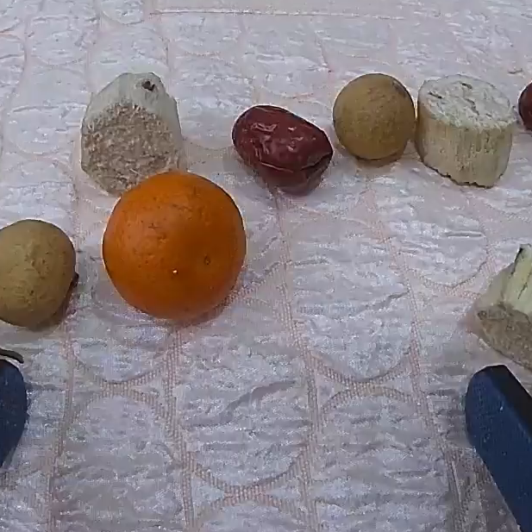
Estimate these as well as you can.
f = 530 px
(1) hey, quick one: which side does the orange at (174, 245) need to scoot toward to be centred horizontally in the picture?
[a] left
[b] right
Solution: [b] right
(2) Is the orange at (174, 245) wider than 2 inches across?
[a] Yes
[b] No
Solution: [b] No
